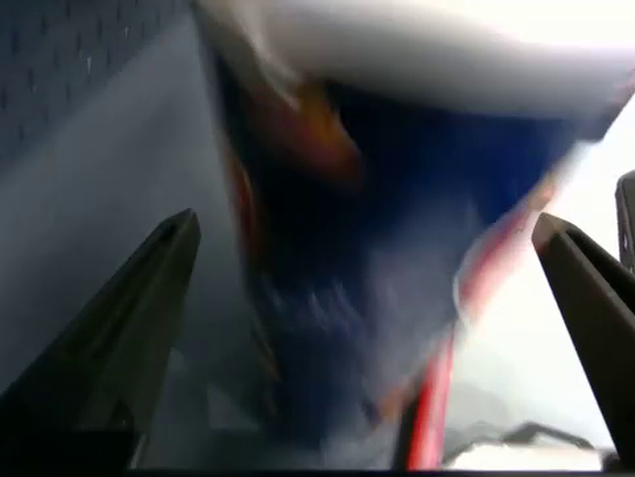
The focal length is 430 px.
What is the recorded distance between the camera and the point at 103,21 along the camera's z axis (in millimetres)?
361

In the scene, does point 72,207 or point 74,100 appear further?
point 74,100

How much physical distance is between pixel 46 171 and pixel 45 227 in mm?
53

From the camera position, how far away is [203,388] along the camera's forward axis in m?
0.217

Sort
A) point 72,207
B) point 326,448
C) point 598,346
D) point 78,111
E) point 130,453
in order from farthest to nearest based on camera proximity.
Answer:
point 78,111 > point 72,207 > point 326,448 > point 598,346 > point 130,453

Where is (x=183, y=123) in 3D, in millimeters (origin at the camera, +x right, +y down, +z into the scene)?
(-105, -89, 342)

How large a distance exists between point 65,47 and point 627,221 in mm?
572

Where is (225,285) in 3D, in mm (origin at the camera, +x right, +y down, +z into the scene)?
(-53, 28, 253)

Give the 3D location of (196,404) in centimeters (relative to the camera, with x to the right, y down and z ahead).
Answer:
(-5.9, 8.1, 21.2)

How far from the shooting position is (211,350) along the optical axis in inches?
9.02

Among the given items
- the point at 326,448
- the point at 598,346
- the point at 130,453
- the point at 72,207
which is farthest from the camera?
the point at 72,207

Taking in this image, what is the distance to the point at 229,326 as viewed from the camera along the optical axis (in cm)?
23.8

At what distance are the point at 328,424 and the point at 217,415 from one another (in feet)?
0.215

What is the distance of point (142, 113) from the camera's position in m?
0.349

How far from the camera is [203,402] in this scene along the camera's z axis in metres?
0.213

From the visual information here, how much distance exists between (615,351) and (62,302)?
257 mm

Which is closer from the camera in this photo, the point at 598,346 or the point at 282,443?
the point at 598,346

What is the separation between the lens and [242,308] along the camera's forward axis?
245mm

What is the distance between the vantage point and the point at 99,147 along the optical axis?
322 mm

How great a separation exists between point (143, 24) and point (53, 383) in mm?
419

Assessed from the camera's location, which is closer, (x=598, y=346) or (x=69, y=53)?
(x=598, y=346)

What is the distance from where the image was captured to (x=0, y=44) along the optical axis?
285 millimetres
